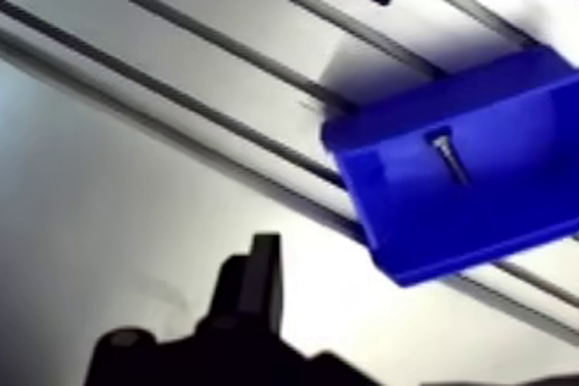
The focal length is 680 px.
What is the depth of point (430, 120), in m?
0.377
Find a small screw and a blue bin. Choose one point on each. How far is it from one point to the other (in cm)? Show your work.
Small screw: pixel (457, 167), depth ≈ 45.4 cm
Blue bin: pixel (539, 211), depth ≈ 42.6 cm
Gap across the image ≈ 5.8 cm
Depth gap = 45.4 − 42.6 = 2.8 cm
Distance = √(gap across the image² + depth gap²) = √(5.8² + 2.8²) = 6.4 cm
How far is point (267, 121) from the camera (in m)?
0.455
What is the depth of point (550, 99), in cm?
43.8
